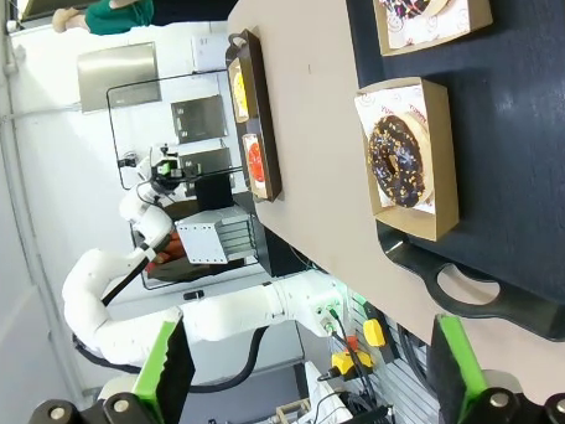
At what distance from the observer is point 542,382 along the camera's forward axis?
0.32 m

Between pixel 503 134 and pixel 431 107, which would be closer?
pixel 503 134

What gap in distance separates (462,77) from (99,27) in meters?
2.72

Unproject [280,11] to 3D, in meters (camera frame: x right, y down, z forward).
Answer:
(-0.005, -0.359, 0.755)

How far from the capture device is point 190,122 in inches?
167.23

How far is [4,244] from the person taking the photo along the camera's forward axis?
10.426 ft

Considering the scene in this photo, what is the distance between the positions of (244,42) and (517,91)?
0.78 metres

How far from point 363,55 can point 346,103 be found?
0.13 metres

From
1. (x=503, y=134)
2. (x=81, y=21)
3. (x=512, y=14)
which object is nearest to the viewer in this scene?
(x=512, y=14)

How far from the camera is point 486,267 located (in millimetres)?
371

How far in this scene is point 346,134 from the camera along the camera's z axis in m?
0.61

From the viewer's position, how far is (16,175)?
3572mm

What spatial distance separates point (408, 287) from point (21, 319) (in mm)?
3591

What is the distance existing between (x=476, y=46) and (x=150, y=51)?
13.617 feet

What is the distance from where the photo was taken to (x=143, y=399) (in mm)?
99

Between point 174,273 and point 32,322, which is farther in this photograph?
point 174,273

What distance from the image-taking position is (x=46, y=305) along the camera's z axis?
3.87 meters

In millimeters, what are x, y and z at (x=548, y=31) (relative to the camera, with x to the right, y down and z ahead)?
(179, -122, 250)

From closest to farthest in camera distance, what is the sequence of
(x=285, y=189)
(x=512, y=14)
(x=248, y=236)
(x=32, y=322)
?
(x=512, y=14) < (x=285, y=189) < (x=248, y=236) < (x=32, y=322)

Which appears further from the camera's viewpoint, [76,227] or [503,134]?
[76,227]

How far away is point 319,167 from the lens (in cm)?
73.9

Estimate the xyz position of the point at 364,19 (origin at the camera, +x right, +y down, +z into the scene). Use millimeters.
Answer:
(89, -211, 457)

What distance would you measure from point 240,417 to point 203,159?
116.58 inches
